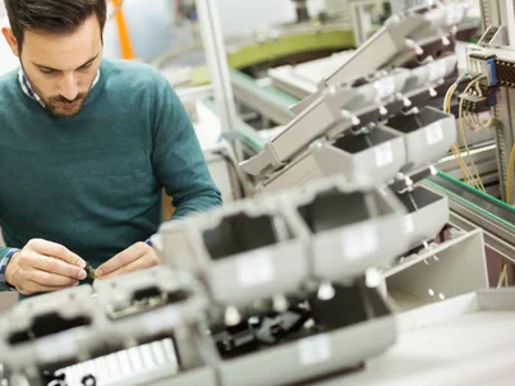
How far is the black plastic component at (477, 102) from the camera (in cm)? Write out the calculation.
Edges: (461, 104), (491, 106)
Actual size ~ 7.3 cm
Size in the image = sqrt((491 - 461)**2 + (106 - 104)**2) = 30 px
Focal length ~ 750 px
Depth = focal length * actual size / size in the image = 750 * 7.3 / 30 = 182.5 cm
